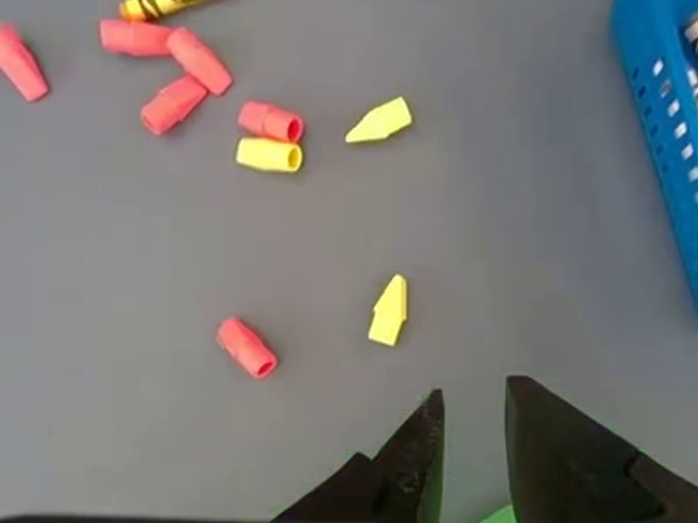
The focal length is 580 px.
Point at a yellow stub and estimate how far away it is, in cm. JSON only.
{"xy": [268, 155], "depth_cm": 21.1}
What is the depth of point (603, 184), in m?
0.218
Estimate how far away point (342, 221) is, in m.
0.219
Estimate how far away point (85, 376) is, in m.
0.222
